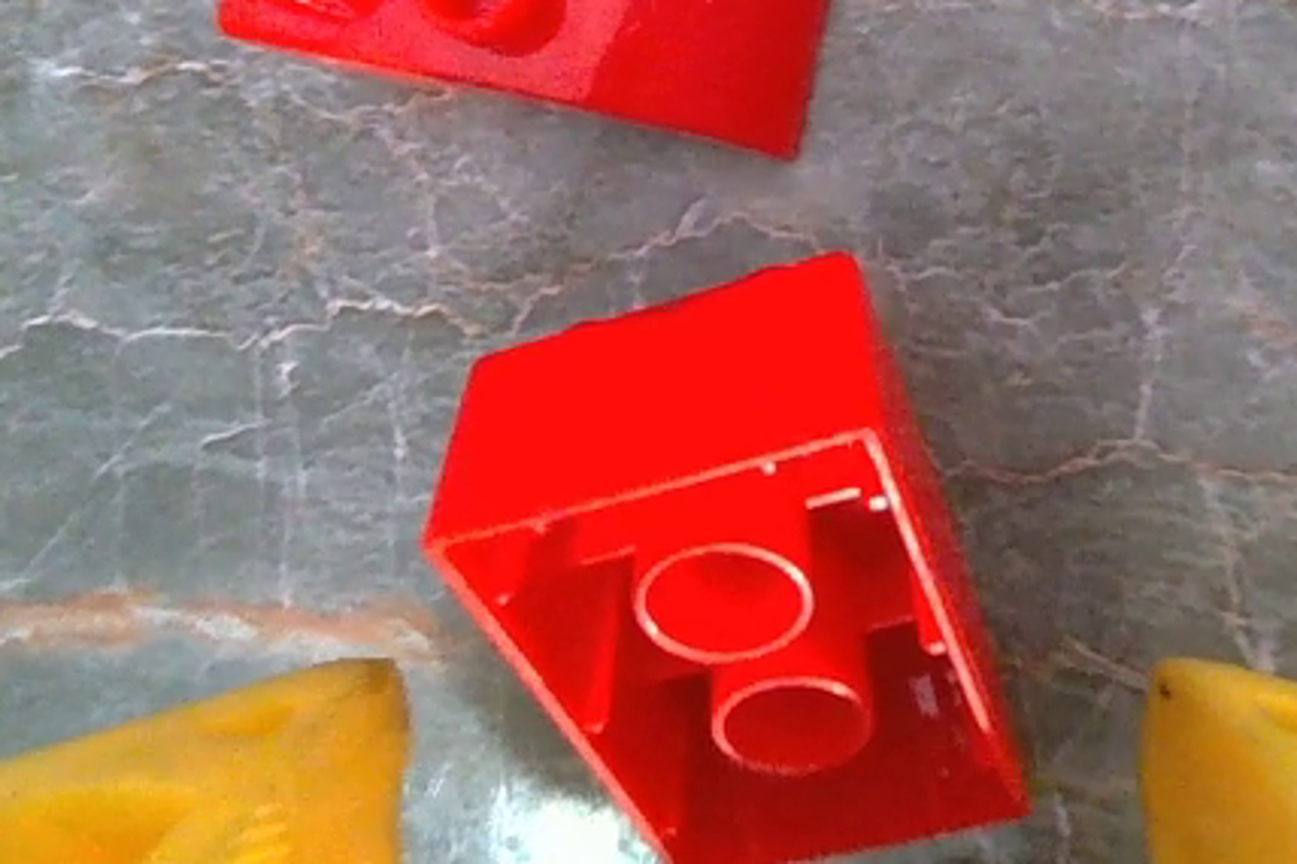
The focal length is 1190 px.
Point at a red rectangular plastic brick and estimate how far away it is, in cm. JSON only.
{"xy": [689, 516], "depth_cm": 8.5}
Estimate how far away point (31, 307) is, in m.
0.12
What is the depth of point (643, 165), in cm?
11.1
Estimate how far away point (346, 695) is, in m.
0.08
